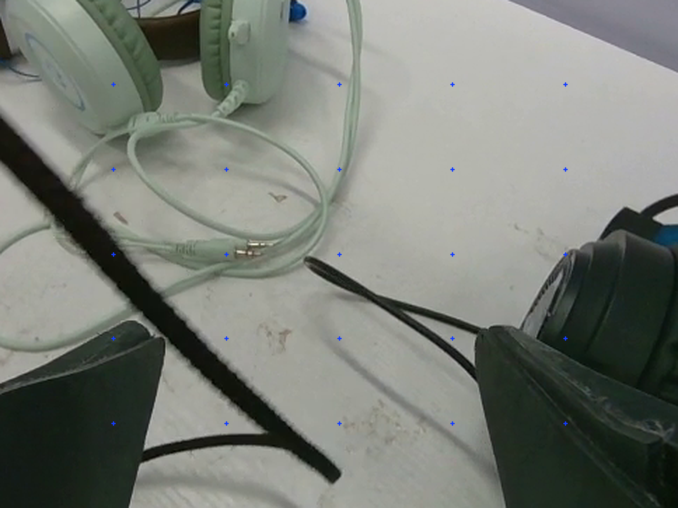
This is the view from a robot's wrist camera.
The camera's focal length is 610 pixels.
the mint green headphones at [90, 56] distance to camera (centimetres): 32
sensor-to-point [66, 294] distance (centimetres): 32
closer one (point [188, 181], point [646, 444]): point [646, 444]
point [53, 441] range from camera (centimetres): 9
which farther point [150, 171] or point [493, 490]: point [150, 171]
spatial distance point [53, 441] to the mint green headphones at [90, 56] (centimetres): 28
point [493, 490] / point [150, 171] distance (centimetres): 27
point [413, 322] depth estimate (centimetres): 31
